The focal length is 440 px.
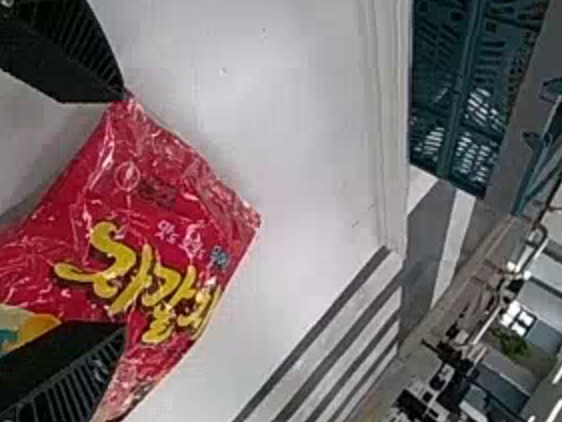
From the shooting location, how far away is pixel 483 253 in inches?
262.66

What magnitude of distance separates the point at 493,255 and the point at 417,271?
340.4 cm

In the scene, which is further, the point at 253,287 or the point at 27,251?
the point at 253,287

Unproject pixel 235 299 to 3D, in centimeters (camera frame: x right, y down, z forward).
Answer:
(-4.7, 9.1, 44.9)

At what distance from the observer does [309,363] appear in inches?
130.93

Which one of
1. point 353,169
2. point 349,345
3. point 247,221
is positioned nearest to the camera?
point 247,221

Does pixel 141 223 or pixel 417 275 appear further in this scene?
pixel 417 275

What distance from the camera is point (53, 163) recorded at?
233mm

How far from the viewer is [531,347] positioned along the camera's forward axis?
521.89 inches

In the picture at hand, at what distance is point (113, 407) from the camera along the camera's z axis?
11.28 inches

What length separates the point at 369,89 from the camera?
0.424m

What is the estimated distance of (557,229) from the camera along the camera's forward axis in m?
12.247

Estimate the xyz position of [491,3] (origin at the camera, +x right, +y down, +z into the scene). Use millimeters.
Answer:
(165, -163, 337)

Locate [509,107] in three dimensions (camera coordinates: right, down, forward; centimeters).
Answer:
(20.8, -9.5, 39.2)

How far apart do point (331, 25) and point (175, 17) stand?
144 millimetres

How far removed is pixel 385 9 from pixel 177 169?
8.48 inches

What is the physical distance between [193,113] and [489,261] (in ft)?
24.459

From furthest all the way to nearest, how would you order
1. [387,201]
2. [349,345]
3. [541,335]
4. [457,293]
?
1. [541,335]
2. [457,293]
3. [349,345]
4. [387,201]

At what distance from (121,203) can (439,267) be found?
5361 mm

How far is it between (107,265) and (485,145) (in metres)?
0.380

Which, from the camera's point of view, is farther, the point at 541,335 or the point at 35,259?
the point at 541,335

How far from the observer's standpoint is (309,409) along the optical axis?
4.093m

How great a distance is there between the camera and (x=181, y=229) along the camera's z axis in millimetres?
263
